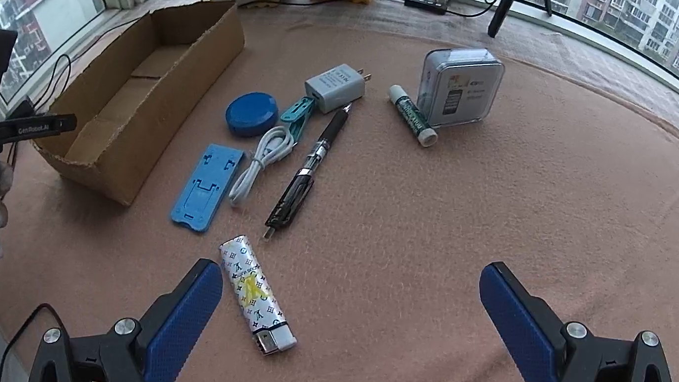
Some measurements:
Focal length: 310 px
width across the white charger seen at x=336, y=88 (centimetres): 5.2
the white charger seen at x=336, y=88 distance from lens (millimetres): 272
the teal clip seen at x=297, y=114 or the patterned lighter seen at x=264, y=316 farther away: teal clip
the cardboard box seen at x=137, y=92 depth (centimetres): 31.2
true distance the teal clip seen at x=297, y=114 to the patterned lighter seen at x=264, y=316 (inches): 6.3
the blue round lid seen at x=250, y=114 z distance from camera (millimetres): 267
